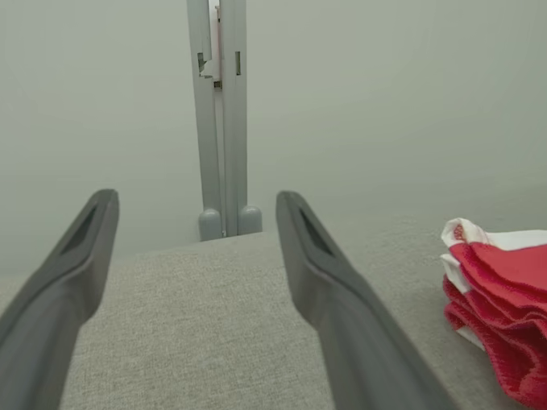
I'd like the distance from the camera to the spot at (161, 116). Report lengths in inches. Number only.
23
Between the spot at (403, 172) and the spot at (420, 208), which is nearer the lens?
spot at (420, 208)
distance camera the spot at (171, 161)
Report lengths in inches. Number only.
24
Of the spot at (97, 371) and the spot at (546, 225), which sits deeper in the scene?
spot at (546, 225)
